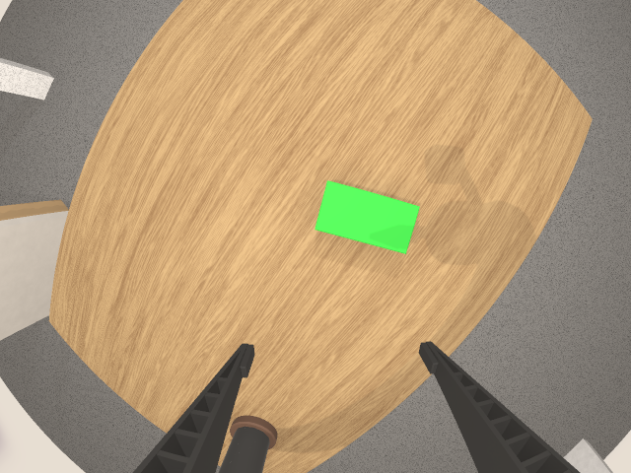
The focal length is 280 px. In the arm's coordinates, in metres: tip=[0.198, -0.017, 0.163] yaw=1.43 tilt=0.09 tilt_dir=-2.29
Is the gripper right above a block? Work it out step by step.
Block: pixel (367, 217)
Going straight down, the gripper lands at: (337, 239)
Gap right in the picture ≈ 0.035 m
Gap up in the picture ≈ 0.034 m
Picture right, in the arm's axes = (cos(yaw), sin(yaw)) = (cos(1.43), sin(1.43)) = (0.140, 0.990)
Picture up, in the arm's axes = (-sin(yaw), cos(yaw)) = (-0.990, 0.140)
Move = gap right · picture right + gap up · picture up = 0.035 · (0.140, 0.990) + 0.034 · (-0.990, 0.140) = (-0.029, 0.039) m
Target = tip + move = (0.198, -0.017) + (-0.029, 0.039) = (0.169, 0.022) m
Length of the move = √((-0.029)² + 0.039²) = 0.049 m
Lined up (within 0.02 m)? 0.049 ≥ 0.02, so no
